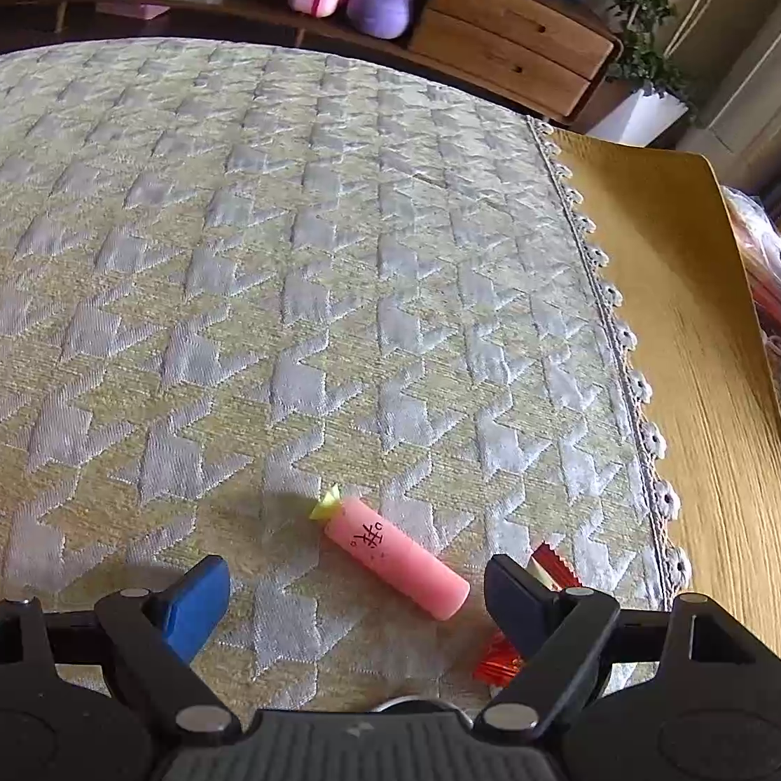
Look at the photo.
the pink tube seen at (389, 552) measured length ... 5.3cm
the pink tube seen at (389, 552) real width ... 1.7cm
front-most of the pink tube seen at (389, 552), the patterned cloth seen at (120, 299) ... the pink tube
